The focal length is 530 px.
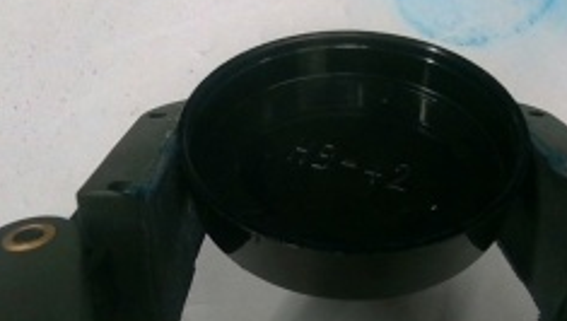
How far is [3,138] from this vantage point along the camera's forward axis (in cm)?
16.8

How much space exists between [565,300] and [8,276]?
7.9 cm

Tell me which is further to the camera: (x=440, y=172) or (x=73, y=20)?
(x=73, y=20)

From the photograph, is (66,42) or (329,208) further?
(66,42)

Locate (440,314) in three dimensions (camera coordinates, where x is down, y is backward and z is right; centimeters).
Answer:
(3.5, -11.4, 3.5)

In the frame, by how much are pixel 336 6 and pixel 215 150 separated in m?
0.08

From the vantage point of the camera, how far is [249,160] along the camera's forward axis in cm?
10.6

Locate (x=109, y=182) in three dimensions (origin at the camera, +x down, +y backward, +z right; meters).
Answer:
(0.003, -0.078, -0.025)

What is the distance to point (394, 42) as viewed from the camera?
0.10 metres

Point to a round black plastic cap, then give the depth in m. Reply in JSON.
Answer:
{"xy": [353, 167], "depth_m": 0.103}

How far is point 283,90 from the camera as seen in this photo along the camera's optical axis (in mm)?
110

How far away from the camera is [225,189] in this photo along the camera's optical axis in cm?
9.9

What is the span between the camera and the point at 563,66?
0.13 metres

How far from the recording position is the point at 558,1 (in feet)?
0.46

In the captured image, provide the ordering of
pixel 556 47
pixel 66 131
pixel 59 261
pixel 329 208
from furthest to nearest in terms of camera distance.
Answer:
pixel 66 131 → pixel 556 47 → pixel 329 208 → pixel 59 261

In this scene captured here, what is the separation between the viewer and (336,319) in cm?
12.0
